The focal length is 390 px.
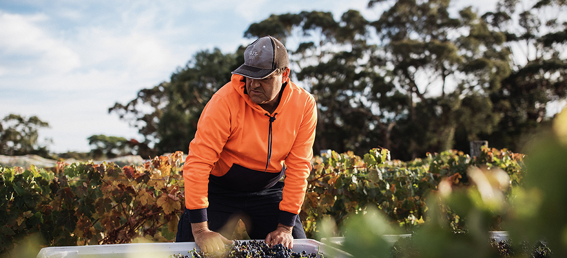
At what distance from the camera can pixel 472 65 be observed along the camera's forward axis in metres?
21.6

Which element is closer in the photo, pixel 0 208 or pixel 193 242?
pixel 193 242

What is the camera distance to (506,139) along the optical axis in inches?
838

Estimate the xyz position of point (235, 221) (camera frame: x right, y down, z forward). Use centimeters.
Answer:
(-28, 54, 226)

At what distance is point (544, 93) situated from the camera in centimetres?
2203

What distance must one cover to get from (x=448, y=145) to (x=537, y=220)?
22.8 metres

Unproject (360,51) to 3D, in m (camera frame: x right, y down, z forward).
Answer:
(4.80, -4.83, 24.16)

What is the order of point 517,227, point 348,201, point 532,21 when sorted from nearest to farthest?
1. point 517,227
2. point 348,201
3. point 532,21

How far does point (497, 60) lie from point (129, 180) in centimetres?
2488

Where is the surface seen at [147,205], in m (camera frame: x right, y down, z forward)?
(-1.04, 0.58, 2.95)

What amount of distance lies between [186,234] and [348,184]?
5.57ft

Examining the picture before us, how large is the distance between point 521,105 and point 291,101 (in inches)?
958

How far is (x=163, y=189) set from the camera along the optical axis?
2.84 meters

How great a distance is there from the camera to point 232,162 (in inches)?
85.4

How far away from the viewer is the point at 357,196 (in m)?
3.42

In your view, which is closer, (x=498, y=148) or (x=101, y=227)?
(x=101, y=227)

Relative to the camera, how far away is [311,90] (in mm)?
24531

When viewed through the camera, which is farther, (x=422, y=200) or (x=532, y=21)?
(x=532, y=21)

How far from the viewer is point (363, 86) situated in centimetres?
2397

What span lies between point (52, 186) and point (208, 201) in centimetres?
149

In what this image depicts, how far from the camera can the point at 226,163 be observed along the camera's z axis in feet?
7.17

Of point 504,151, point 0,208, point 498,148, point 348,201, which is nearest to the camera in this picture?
point 0,208

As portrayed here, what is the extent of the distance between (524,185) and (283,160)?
201 centimetres
